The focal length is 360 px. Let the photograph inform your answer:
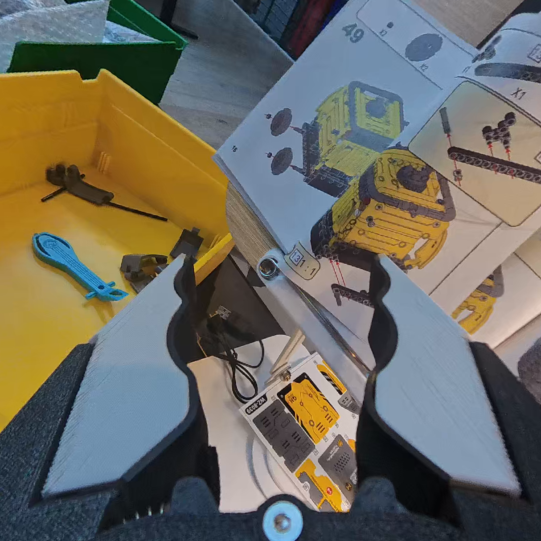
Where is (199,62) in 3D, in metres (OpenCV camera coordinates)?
(-0.540, -1.611, 2.942)

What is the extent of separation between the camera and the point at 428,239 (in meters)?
0.143

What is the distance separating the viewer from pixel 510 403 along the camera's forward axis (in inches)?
2.76

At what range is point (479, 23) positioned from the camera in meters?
0.171

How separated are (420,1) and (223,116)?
99.02 inches

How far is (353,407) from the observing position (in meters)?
0.364

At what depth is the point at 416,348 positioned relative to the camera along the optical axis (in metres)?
0.085

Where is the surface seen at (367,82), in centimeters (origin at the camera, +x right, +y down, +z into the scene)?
(5.0, -9.5, 18.7)

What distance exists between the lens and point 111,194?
1.293 feet

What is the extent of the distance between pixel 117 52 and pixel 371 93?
15.49 inches

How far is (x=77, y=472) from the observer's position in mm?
61

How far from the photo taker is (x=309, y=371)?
0.362 meters

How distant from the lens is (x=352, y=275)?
0.514 ft

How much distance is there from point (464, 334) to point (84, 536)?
8.9cm

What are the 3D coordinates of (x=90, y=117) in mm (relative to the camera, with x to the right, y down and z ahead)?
(-183, -154, 388)
